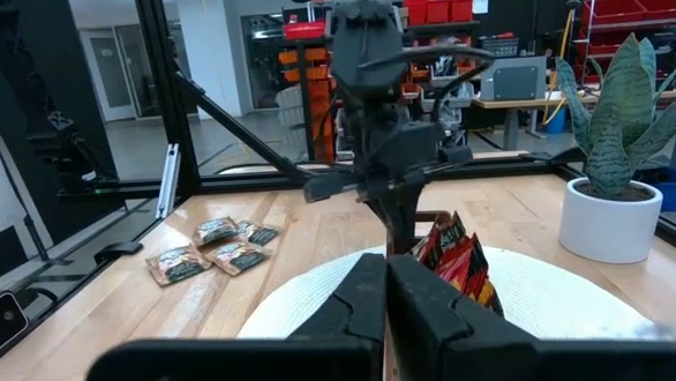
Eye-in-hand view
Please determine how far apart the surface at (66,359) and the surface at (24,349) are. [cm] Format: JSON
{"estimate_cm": 5.7}
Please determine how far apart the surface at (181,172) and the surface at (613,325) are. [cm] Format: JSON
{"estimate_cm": 70.8}
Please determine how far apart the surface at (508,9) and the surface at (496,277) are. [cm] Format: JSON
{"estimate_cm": 377.9}
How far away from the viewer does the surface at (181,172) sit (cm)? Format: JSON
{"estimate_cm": 74.0}
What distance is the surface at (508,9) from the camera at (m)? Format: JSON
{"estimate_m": 3.442}
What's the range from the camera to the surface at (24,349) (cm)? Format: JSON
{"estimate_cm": 37.0}
